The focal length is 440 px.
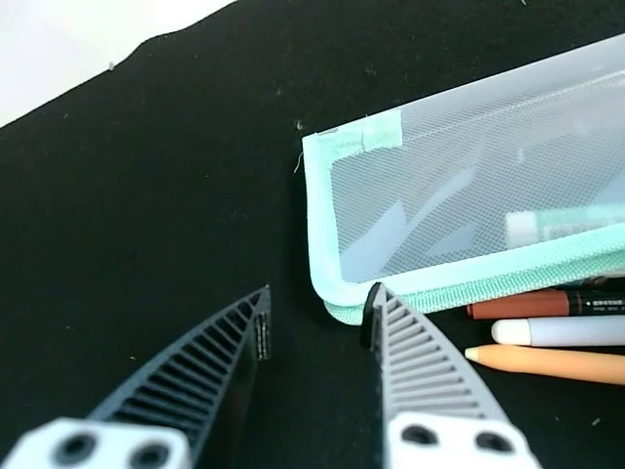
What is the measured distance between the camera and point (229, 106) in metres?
0.357

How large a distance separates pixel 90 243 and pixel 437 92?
282 millimetres

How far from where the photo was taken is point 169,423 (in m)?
0.083

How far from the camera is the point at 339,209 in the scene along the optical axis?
27.0 centimetres

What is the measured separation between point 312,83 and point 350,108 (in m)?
0.046

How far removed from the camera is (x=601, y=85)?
24.0 cm

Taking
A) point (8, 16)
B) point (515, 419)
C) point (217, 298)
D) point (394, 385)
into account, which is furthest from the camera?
point (8, 16)

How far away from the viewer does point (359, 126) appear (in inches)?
11.28

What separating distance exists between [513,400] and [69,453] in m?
0.176

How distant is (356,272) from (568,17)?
0.204 m

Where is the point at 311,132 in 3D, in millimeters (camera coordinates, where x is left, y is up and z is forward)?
(1, 68, 299)

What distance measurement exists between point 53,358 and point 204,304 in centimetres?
12.8

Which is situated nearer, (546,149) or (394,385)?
(394,385)

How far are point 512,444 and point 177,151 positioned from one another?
1.091ft

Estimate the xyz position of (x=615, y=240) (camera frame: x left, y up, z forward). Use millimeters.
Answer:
(-122, -3, 178)

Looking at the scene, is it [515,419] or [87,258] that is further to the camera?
[87,258]

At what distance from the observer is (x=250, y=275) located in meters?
0.268

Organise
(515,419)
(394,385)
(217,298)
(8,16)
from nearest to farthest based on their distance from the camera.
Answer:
(394,385)
(515,419)
(217,298)
(8,16)

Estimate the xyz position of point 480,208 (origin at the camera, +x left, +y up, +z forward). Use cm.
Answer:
(-9.0, 1.3, 23.6)

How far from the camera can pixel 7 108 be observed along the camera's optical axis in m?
0.437

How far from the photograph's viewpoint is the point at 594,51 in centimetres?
24.4

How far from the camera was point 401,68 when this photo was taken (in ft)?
0.984

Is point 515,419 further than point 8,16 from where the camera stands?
No
